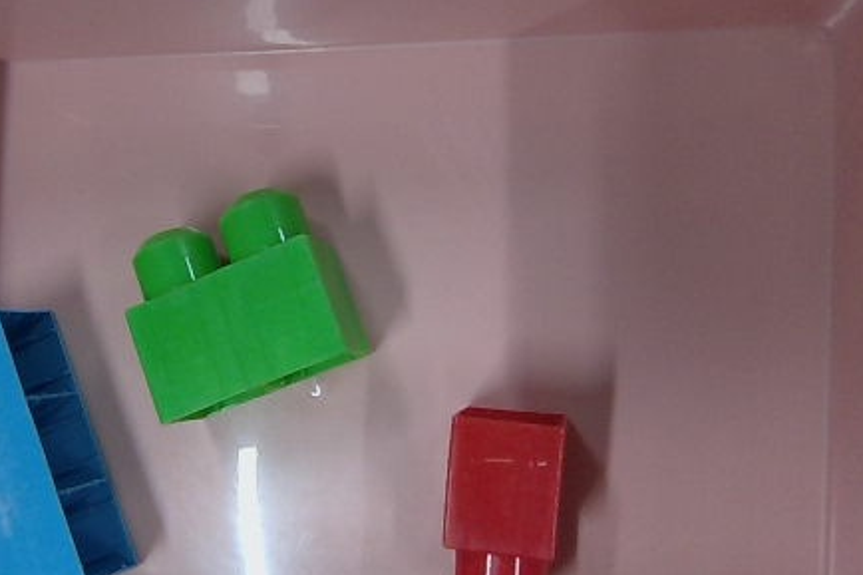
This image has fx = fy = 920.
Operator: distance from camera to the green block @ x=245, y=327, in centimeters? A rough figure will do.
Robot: 28 cm
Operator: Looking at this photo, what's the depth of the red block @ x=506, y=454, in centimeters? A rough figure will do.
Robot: 26 cm
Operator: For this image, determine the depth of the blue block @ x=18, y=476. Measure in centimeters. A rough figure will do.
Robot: 30 cm
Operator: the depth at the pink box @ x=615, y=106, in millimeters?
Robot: 284 mm
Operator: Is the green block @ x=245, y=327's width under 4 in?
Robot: yes
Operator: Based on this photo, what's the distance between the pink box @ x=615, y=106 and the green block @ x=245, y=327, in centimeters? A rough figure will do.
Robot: 13 cm
